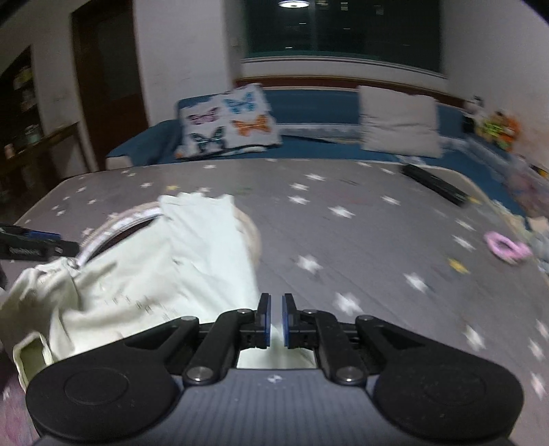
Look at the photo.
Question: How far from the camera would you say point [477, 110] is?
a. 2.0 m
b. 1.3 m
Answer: b.

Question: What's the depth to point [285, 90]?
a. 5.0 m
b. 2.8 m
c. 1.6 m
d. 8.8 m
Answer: c.

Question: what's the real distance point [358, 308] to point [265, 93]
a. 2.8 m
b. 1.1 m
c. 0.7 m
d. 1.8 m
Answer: d.

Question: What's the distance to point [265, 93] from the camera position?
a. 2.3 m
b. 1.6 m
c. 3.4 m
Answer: b.

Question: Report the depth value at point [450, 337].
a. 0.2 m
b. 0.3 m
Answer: a.

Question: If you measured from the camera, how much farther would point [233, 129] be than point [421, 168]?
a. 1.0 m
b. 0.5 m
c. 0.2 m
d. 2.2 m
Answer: a.

